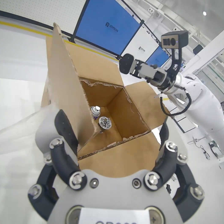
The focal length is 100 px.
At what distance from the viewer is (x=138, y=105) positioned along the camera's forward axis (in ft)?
1.360

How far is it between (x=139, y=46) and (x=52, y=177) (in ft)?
11.553

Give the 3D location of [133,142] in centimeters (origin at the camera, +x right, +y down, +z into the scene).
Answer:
(6.1, 8.7, 29.1)

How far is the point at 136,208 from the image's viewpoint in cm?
5.0

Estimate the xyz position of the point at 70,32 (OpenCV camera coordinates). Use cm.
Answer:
(-80.7, -153.0, 190.8)

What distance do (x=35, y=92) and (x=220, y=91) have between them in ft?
23.363

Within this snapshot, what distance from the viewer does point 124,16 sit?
79.53 inches

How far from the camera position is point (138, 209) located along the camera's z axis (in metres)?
0.050

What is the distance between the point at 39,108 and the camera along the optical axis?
0.359 m

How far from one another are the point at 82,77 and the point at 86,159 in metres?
0.251

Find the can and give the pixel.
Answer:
(95, 111)

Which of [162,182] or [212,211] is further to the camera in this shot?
[212,211]

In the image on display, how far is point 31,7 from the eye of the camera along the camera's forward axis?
4.506ft

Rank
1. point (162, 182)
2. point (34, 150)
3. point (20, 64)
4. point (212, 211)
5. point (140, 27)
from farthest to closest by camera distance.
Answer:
1. point (140, 27)
2. point (212, 211)
3. point (20, 64)
4. point (34, 150)
5. point (162, 182)

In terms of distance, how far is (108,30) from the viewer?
2152mm

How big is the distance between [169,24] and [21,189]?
6.856 m

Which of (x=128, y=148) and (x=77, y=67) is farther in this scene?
(x=77, y=67)

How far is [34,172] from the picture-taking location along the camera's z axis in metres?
0.257
